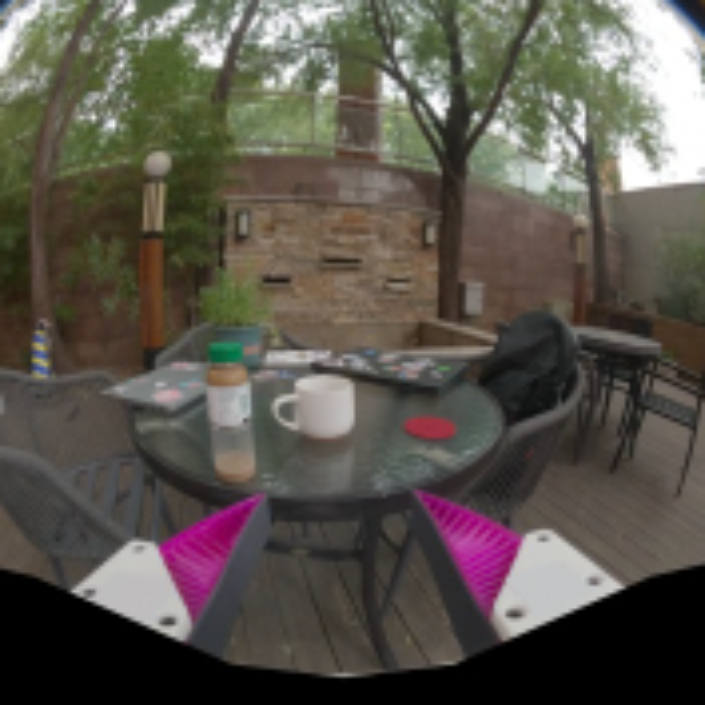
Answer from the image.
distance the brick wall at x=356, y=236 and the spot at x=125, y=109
319cm
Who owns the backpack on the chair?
I can't tell from the photo.
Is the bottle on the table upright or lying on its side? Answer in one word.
Upright
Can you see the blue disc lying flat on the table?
The disc lying on the table is red, not blue.
